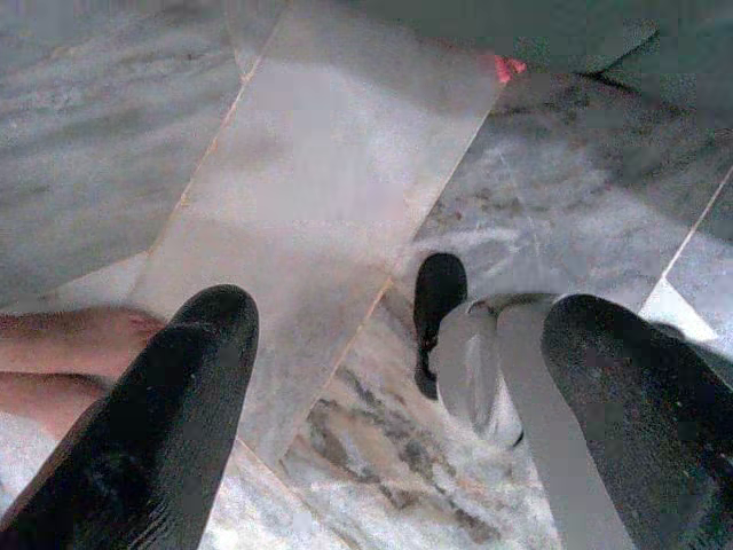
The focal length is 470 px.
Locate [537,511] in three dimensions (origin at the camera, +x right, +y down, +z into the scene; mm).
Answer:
(227, 318, 631)

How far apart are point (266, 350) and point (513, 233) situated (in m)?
0.372

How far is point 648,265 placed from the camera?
0.608 metres

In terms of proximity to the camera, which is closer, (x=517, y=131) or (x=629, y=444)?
(x=629, y=444)

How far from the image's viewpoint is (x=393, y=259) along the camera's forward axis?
632mm

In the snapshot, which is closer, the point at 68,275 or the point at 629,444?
the point at 629,444

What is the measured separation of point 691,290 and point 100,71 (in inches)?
33.69

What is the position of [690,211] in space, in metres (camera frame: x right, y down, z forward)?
(0.416, -0.086, 0.602)

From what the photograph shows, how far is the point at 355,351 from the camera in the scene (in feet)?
2.097

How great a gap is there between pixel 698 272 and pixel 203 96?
0.701 m

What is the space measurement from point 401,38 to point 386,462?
1.879ft

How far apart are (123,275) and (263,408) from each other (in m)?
0.273

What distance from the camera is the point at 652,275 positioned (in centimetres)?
60.9

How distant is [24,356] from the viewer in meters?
0.576

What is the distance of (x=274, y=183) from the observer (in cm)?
63.7

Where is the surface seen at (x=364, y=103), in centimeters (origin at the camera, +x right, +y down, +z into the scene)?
(-0.7, -23.2, 62.3)

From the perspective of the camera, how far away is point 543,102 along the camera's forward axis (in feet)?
1.995

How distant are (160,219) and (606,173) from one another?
605mm

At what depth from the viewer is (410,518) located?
64.6 centimetres

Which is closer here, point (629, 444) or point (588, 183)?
point (629, 444)

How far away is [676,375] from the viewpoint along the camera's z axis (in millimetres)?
70
